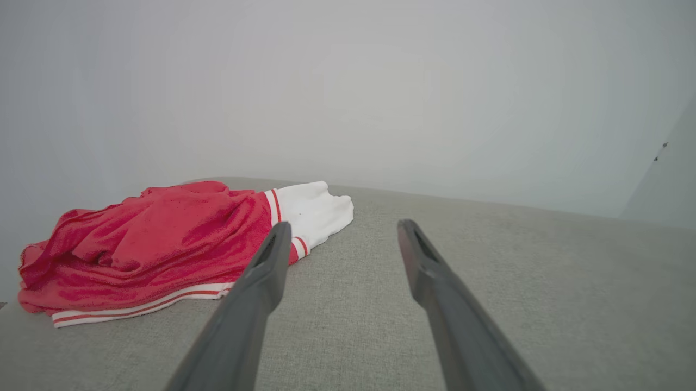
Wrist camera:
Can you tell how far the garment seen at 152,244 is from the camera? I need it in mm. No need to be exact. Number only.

215

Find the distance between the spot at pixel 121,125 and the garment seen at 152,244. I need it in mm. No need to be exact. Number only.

554

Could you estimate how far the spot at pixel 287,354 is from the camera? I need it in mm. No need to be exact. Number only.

210

